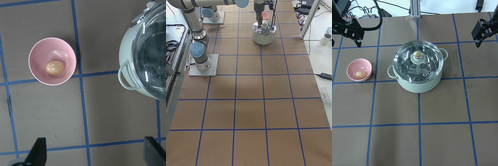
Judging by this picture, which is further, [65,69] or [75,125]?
[75,125]

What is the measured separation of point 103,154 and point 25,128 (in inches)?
10.87

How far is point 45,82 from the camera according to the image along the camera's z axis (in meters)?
0.46

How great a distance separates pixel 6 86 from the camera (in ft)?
1.69

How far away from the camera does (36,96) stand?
51.9 cm

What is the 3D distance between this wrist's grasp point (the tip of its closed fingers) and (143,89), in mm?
274

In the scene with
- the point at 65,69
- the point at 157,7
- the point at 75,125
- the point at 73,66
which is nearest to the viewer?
the point at 157,7

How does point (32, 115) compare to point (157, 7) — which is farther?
point (32, 115)

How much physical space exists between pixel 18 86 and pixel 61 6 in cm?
28.4

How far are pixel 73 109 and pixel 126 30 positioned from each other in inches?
11.79

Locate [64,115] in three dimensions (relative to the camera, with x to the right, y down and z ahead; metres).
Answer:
(-0.060, 0.109, 0.525)

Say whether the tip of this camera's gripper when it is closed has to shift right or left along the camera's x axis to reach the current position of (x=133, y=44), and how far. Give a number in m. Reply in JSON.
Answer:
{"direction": "right", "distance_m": 0.107}

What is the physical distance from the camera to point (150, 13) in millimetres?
364

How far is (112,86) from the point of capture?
0.51 meters

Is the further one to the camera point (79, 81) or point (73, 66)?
point (79, 81)

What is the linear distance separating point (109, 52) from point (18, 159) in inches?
18.50

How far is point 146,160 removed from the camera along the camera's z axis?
14.0 cm

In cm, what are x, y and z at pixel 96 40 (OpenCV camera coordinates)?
(4.0, -13.3, 49.6)

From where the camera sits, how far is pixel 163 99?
389 mm

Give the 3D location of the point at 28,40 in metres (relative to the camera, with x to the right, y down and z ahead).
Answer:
(-0.169, -0.134, 0.498)

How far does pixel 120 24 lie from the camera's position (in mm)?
490

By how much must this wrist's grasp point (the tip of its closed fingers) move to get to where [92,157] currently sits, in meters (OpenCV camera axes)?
(0.021, 0.193, 0.380)

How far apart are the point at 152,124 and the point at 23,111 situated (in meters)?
0.43

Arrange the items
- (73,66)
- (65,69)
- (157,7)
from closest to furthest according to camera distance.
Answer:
(157,7)
(73,66)
(65,69)

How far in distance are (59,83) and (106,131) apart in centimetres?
22.8

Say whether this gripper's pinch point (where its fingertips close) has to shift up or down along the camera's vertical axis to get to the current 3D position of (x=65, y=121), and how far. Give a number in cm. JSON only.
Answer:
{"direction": "down", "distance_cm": 6.8}

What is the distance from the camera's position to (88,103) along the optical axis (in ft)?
1.71
